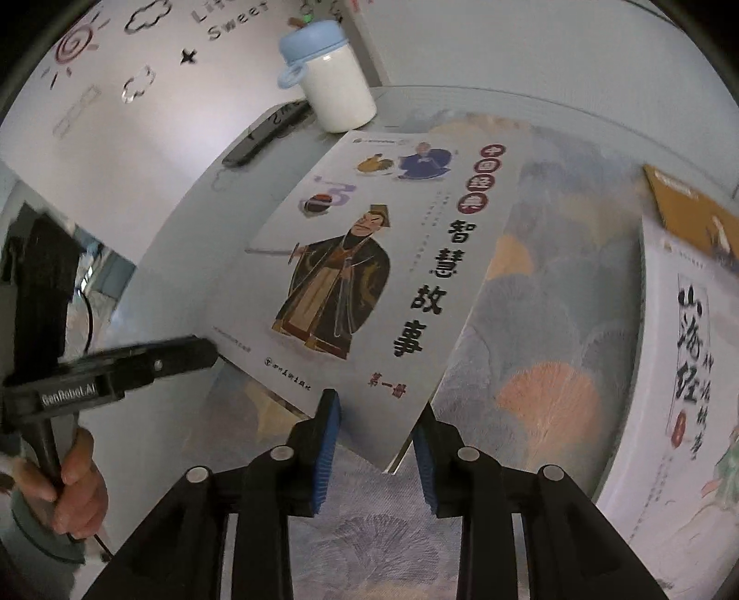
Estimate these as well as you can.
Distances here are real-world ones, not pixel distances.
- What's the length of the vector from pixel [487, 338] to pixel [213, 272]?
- 24.0 cm or so.
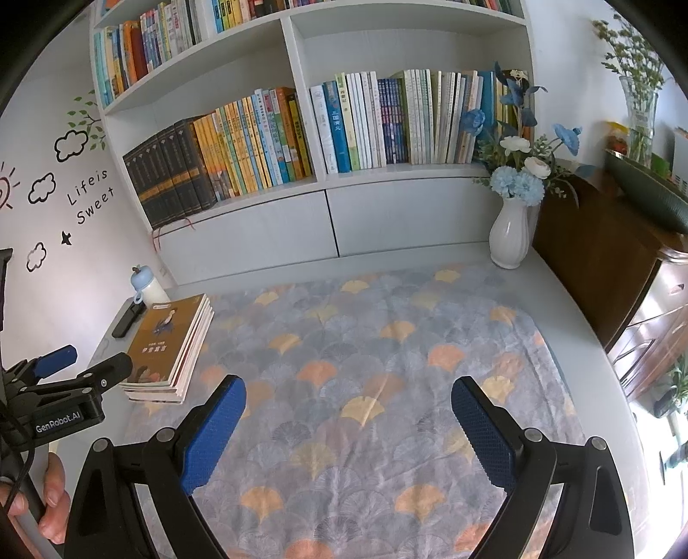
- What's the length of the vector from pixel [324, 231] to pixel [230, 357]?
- 33.3 cm or so.
